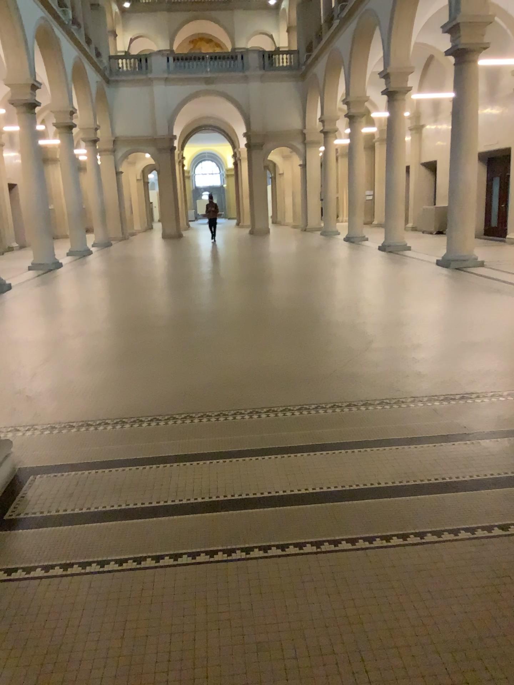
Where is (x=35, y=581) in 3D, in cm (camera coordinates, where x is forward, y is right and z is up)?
(241, -94, -104)

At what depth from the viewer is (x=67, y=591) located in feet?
7.64

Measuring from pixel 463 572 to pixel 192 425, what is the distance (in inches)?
84.8

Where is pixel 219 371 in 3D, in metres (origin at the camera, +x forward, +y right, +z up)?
(4.98, -0.32, -0.32)

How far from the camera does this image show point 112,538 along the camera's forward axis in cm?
268

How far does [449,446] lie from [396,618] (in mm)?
1585

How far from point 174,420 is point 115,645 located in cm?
215

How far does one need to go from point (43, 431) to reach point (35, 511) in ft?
3.80

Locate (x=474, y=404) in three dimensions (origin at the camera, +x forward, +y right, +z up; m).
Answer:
(4.13, 1.58, -0.50)

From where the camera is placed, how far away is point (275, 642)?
2002mm

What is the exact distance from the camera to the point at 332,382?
4645mm

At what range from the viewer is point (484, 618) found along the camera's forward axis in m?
2.09

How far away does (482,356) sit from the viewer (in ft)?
16.2

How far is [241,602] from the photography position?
2.23 meters

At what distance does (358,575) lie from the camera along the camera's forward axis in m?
2.35

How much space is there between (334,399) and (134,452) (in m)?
1.58

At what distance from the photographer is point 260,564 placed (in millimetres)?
2422
